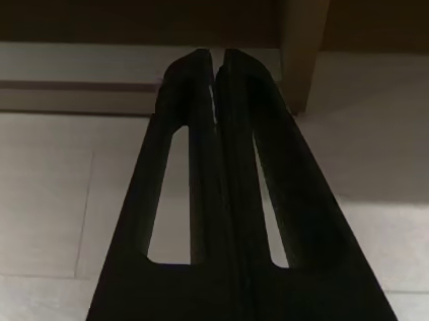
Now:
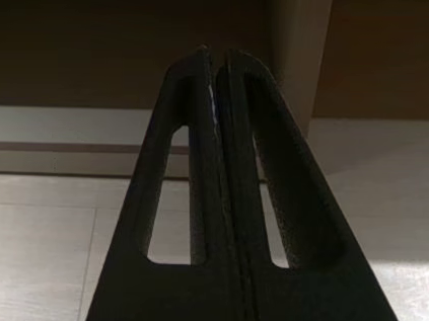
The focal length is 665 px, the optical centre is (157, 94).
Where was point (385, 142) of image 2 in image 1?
[393, 77]
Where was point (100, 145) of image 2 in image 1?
[99, 83]
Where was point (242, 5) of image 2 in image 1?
out of view
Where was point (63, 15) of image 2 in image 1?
out of view
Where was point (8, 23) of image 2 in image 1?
out of view
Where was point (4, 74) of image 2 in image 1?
out of view
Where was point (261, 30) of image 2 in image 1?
out of view
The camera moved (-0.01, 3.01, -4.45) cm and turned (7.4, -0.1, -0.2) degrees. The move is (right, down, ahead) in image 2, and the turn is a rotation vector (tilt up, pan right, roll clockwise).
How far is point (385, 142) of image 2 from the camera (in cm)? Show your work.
In image 1: (393, 77)
Lens distortion: small
With the camera's turn undone = (393, 77) rotated by (-7.4, 0.1, 0.2) degrees = (395, 164)
Shift in y = 164 - 142 = 22 px
Pixels from centre = 164 - 94 = 70 px
Depth = (focal length * move down - pixels from centre * move ahead) / shift = (665 * 3.01 - 70 * (-4.45)) / 22 = (2001.65 - (-311.5)) / 22 = 2313.15 / 22 = 105.1 cm
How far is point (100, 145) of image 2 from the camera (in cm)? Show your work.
In image 1: (99, 83)
Lens distortion: small
With the camera's turn undone = (99, 83) rotated by (-7.4, 0.1, 0.2) degrees = (100, 169)
Shift in y = 169 - 145 = 24 px
Pixels from centre = 169 - 94 = 75 px
Depth = (focal length * move down - pixels from centre * move ahead) / shift = (665 * 3.01 - 75 * (-4.45)) / 24 = (2001.65 - (-333.75)) / 24 = 2335.4 / 24 = 97.3 cm
